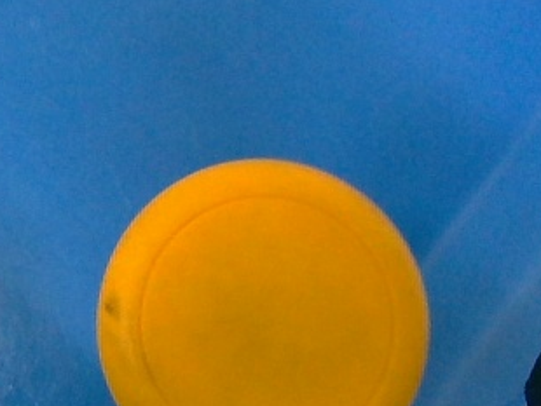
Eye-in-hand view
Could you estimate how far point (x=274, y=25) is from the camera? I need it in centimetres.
Its depth is about 17.0 centimeters.
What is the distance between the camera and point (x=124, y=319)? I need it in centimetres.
7.9 centimeters from the camera.
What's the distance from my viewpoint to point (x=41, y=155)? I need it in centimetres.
Maybe 15.8 centimeters.
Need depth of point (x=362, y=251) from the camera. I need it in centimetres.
I'd estimate 8.4 centimeters.
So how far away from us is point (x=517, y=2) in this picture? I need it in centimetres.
17.7 centimeters, roughly.
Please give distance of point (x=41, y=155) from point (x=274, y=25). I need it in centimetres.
That's roughly 6.4 centimeters.
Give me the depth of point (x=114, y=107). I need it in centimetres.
Estimated at 16.2 centimeters.
